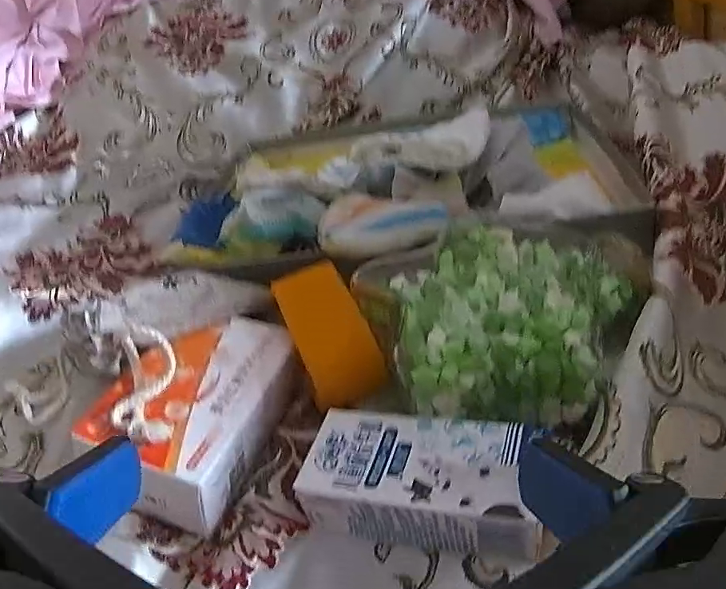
From the lens, the shallow box at (631, 189) is about 414 millimetres away.
From the lens, the blue-and-white carton at (419, 480) is about 251 millimetres away.
From the lens, the orange sponge block at (331, 337) is about 321 millimetres away.
From the lens, the orange-and-white carton at (204, 401) is about 292 millimetres away.
From the lens, the surface at (437, 406) is about 286 millimetres away.
From the lens, the surface at (25, 302) is about 390 millimetres away.
Along the camera's viewing axis, the surface at (291, 78) is 680 millimetres out.
Looking through the camera, the surface at (713, 24) is about 603 millimetres away.
